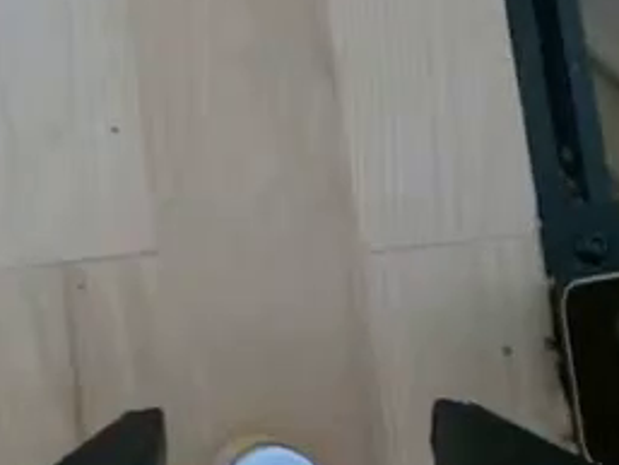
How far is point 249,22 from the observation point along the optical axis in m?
0.19

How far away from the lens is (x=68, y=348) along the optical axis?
0.17 m

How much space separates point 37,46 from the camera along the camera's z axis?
0.17 meters

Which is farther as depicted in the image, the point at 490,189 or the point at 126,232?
the point at 490,189

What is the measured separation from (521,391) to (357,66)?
0.09 metres

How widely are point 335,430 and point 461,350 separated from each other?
0.114ft

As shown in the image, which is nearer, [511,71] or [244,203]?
[244,203]

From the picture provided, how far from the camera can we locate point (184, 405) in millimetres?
168

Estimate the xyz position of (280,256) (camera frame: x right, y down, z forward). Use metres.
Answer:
(-0.007, 0.006, 0.178)

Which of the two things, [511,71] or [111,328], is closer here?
[111,328]

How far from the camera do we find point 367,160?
0.19 m

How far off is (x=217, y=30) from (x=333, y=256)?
59 millimetres

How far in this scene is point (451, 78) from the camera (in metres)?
0.20

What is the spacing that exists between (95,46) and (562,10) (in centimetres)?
11.6

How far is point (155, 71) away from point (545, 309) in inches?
4.20

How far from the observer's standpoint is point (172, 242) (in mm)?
174

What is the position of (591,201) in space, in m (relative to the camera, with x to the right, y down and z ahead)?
(0.067, -0.007, 0.197)

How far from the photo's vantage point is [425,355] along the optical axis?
0.18m

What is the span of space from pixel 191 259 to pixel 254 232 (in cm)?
1.6

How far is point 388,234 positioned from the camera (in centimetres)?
18.5

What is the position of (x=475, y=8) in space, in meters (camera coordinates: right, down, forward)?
(0.040, -0.054, 0.200)
